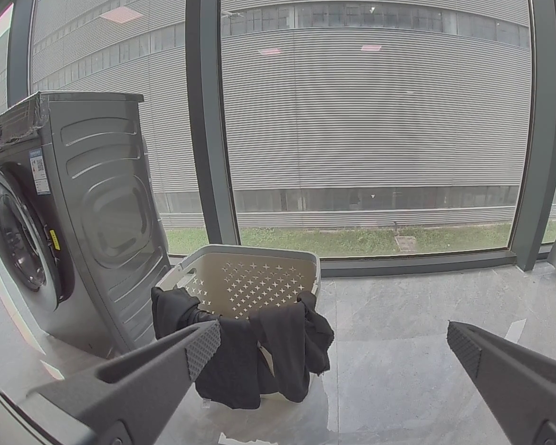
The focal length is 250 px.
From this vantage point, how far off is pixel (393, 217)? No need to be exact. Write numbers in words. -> forty inches
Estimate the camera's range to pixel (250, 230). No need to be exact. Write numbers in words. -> forty-seven inches
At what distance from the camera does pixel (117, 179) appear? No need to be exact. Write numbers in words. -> twenty-eight inches
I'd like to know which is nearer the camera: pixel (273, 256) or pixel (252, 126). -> pixel (273, 256)
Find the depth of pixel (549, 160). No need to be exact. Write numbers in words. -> twenty-five inches
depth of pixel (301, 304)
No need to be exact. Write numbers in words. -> eighteen inches
